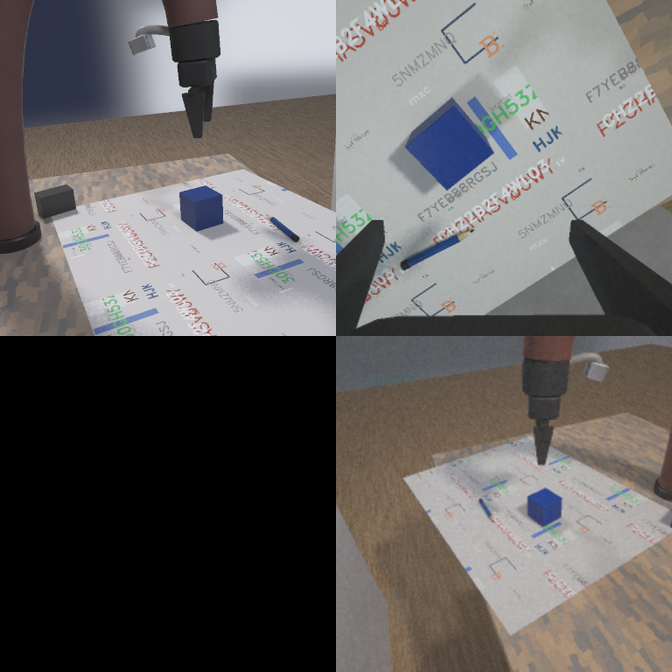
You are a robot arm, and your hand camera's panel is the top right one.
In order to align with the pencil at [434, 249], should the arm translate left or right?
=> left
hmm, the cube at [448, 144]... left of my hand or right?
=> left
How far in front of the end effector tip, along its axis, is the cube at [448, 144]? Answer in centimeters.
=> 10.7
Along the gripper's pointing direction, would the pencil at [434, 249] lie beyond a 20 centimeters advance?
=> Nope
